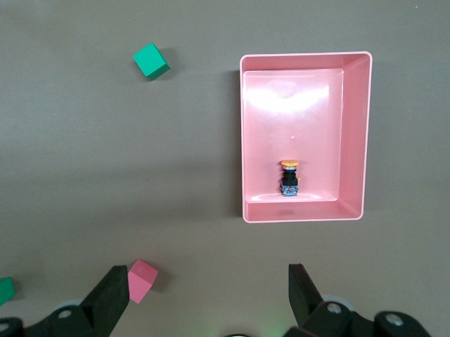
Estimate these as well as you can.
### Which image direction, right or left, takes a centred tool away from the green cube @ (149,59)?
right

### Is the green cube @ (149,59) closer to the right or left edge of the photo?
left

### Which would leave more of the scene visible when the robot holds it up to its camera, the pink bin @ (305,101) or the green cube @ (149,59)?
the green cube

